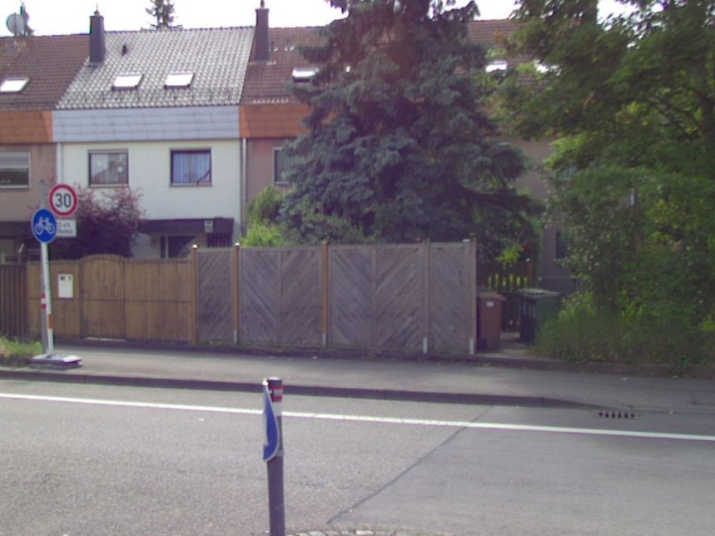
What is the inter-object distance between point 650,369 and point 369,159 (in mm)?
5880

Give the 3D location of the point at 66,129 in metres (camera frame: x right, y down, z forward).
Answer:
(-9.42, -4.37, 25.92)

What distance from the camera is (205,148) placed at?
86.4ft

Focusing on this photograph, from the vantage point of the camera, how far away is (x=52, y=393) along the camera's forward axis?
11951mm

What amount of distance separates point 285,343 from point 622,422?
698 cm

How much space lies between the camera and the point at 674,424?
945 cm

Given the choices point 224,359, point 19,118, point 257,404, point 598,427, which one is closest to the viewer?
point 598,427

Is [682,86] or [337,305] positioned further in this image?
[337,305]

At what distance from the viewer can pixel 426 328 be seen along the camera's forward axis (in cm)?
1396

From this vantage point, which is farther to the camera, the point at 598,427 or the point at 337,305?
the point at 337,305

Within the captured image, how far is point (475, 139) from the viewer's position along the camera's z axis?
53.6 ft

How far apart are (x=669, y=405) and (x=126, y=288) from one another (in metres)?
10.5

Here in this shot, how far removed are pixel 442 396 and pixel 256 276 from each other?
5.46m

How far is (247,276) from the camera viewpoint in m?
15.4

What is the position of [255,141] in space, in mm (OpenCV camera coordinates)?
(-3288, -3935, 26331)

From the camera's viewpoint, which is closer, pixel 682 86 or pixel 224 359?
pixel 682 86

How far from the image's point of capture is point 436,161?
16.0 metres

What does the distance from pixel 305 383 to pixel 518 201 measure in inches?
273

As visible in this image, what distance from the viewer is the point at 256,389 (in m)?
11.8

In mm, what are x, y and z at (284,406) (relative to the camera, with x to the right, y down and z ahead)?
(-944, 1722, 10557)

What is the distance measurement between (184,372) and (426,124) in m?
6.55

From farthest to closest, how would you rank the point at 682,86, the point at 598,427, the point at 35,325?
the point at 35,325 > the point at 682,86 > the point at 598,427

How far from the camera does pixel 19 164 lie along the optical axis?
2616 cm
